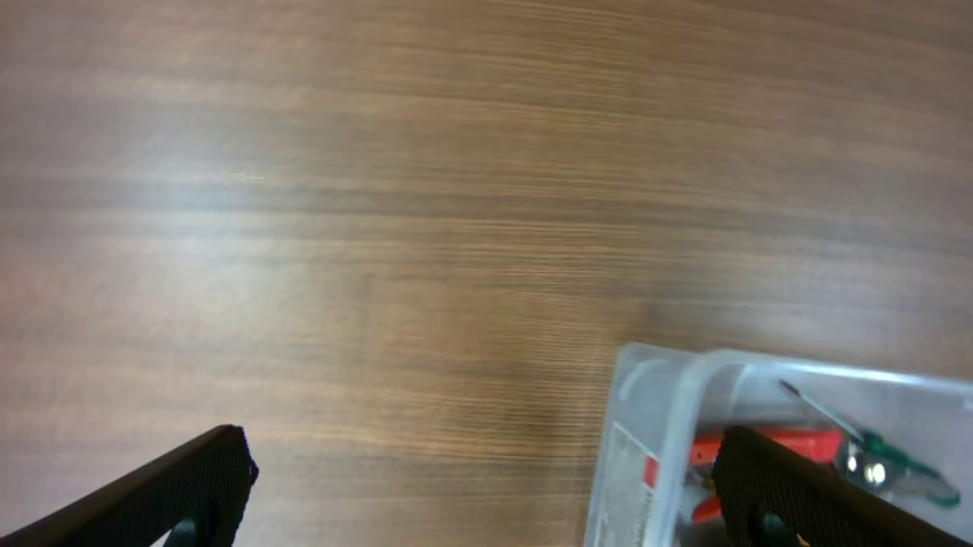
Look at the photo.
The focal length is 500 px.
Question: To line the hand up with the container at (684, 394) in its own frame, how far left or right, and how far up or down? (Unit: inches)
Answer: right 3.1in; down 2.2in

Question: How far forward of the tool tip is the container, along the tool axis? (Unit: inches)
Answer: 3.3in

